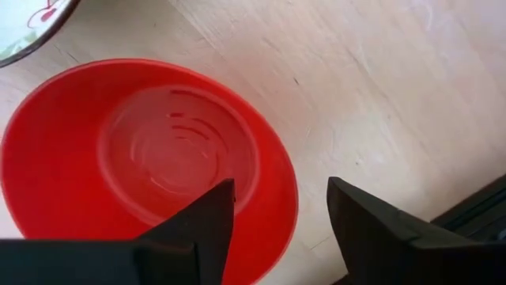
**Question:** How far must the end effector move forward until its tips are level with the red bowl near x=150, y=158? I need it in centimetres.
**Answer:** 3.8 cm.

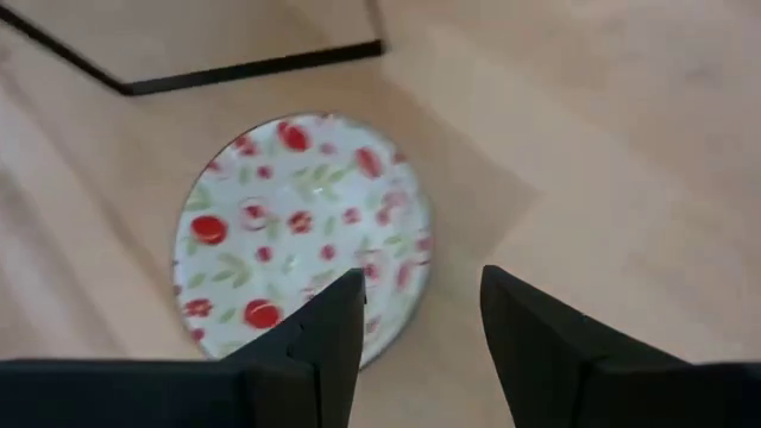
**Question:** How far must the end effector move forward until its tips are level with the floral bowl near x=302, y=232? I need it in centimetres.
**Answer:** 9.9 cm.

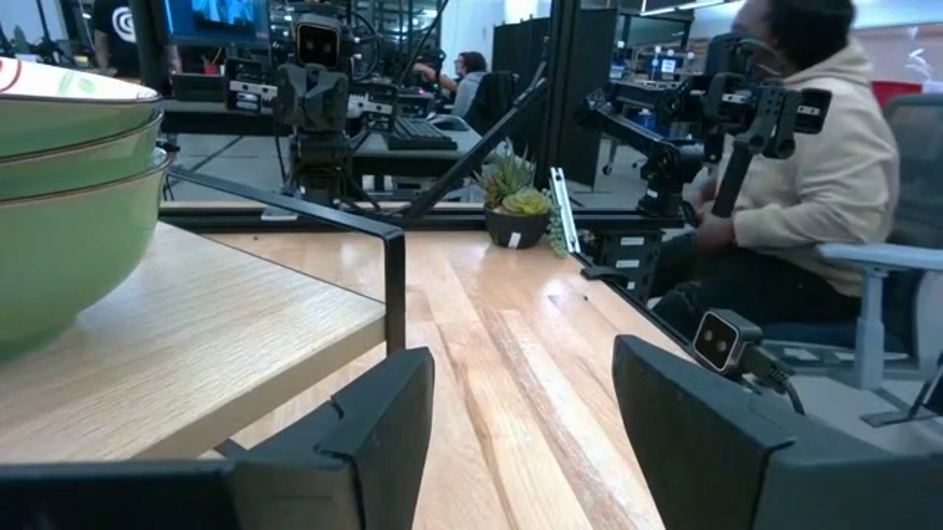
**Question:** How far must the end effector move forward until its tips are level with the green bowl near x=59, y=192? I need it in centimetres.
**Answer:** 1.8 cm.

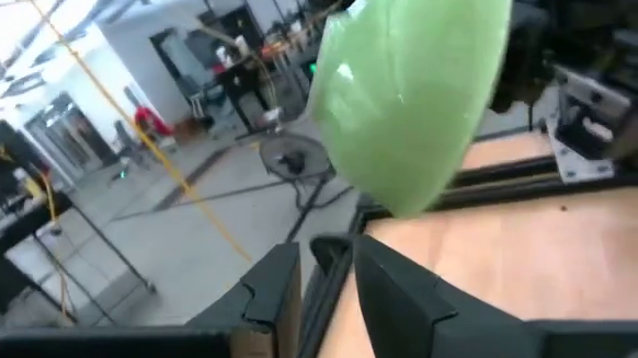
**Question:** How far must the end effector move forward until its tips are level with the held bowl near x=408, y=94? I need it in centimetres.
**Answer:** 3.8 cm.

